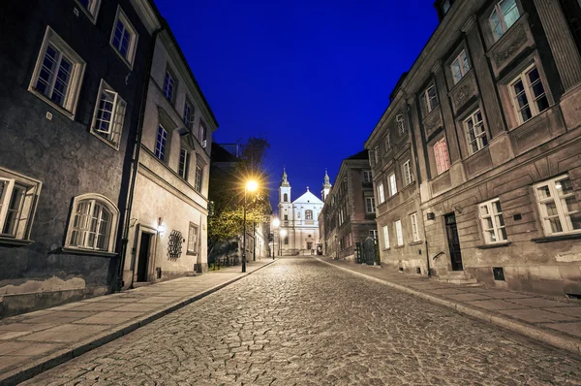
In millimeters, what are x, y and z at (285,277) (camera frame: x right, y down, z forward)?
(-264, 4197, 13258)

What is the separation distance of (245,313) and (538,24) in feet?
36.0

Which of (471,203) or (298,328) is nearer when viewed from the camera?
(298,328)

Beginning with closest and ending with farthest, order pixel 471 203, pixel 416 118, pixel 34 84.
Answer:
1. pixel 34 84
2. pixel 471 203
3. pixel 416 118

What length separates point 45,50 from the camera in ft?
21.8

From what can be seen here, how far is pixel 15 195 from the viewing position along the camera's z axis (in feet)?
19.6

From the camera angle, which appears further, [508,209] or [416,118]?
[416,118]

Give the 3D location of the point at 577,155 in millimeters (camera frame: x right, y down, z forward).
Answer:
(6902, -896, 6434)

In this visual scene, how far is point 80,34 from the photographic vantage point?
7648 mm

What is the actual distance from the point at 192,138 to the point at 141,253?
7.36m

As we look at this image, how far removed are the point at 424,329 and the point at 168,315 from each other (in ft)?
16.7

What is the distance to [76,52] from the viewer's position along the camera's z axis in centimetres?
752

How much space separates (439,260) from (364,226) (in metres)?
15.5

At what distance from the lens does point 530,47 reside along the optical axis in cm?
774

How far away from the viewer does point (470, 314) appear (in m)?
5.46

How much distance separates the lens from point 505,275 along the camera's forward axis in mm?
8344

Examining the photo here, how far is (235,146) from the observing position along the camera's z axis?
3100cm

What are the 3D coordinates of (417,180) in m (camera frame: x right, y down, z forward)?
(6.62, -0.63, 13.91)

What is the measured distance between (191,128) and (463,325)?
15.7 m

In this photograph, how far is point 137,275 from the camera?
10648mm

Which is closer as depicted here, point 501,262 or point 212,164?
point 501,262

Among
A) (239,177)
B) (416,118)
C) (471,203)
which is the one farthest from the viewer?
(239,177)

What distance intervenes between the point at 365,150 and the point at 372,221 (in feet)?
28.6
